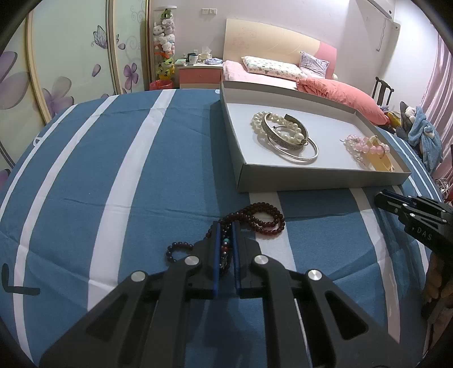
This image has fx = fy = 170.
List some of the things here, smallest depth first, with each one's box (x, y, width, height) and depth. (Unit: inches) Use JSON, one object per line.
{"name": "white box", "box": [221, 81, 190, 111], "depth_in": 5.0}
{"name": "silver bangle", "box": [261, 113, 48, 37], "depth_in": 7.8}
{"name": "white pearl bracelet", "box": [251, 112, 55, 33], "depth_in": 8.0}
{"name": "pink bead bracelet", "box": [344, 135, 46, 26], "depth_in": 8.6}
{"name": "pink pillow", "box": [296, 78, 93, 47], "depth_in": 34.9}
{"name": "white floral pillow", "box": [242, 56, 65, 25], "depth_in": 54.0}
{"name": "bed", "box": [223, 19, 114, 70], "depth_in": 55.4}
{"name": "red trash bin", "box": [149, 80, 25, 11], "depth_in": 58.9}
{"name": "pink nightstand", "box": [175, 64, 48, 25], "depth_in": 59.4}

